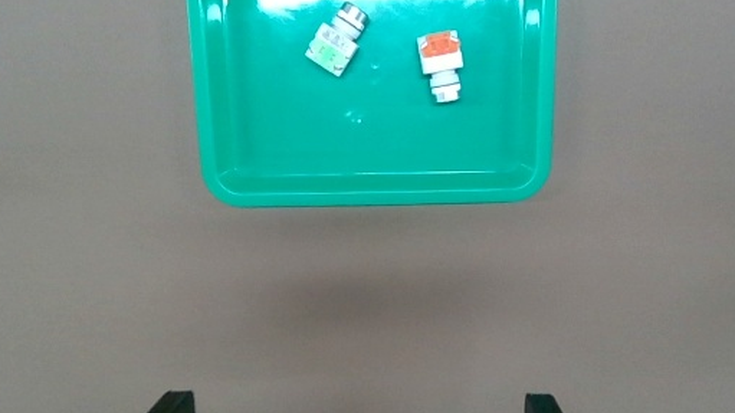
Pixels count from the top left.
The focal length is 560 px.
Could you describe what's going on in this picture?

A shiny green tray sits on a plain grayish-brown surface, with two small, mostly white plastic parts lying inside it. One part has an orange section and the other has a light green section and a silvery end. Two dark tips, probably the gripper's fingers, poke in at the bottom edge.

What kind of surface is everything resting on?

A plain grayish-brown surface

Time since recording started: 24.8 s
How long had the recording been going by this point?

24.8 seconds

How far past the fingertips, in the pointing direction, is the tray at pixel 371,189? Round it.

around 38 cm

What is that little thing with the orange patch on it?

It's a small white plastic part with an orange section and a narrower end, perhaps some kind of connector or switch component.

